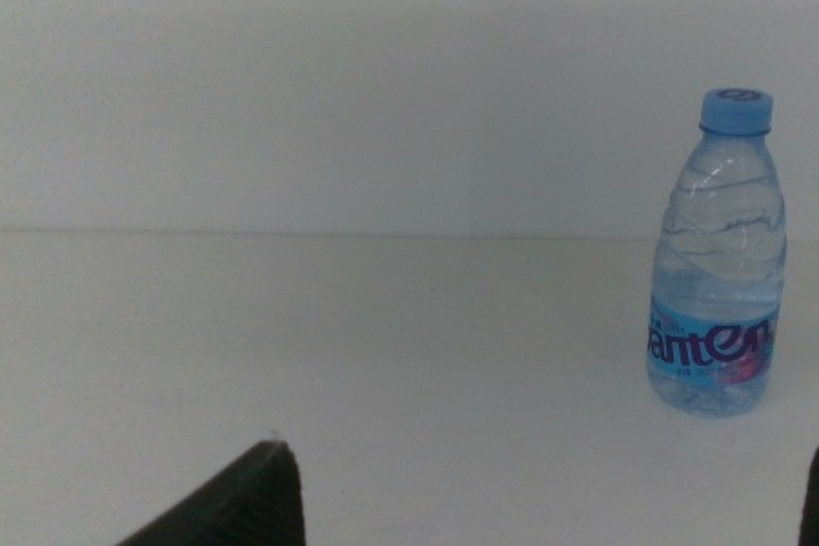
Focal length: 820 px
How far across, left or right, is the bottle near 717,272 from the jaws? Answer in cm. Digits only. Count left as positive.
-10
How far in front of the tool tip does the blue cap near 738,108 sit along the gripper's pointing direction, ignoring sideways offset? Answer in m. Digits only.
0.28
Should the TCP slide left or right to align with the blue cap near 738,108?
right
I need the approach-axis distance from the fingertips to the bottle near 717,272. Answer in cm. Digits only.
28
